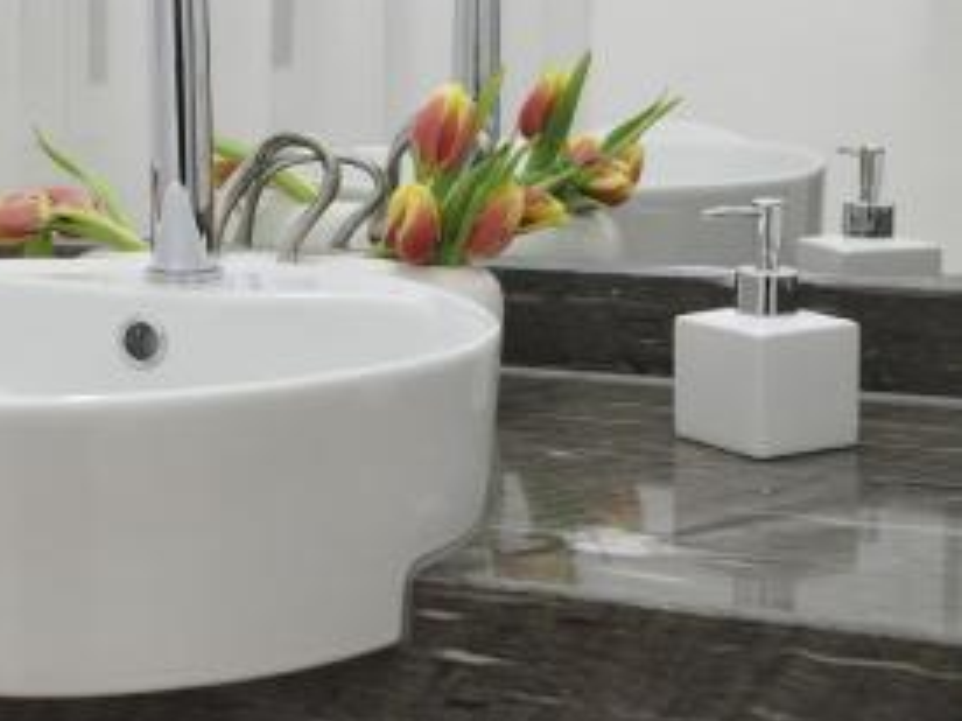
**Question:** I'm about to grab the soap dispenser pump seen at <767, 362>. How wide is it in feet?
**Answer:** 0.3 ft.

**Question:** What's the camera depth reading for the bathroom sink seen at <40, 474> in feet?
**Answer:** 4.6 ft.

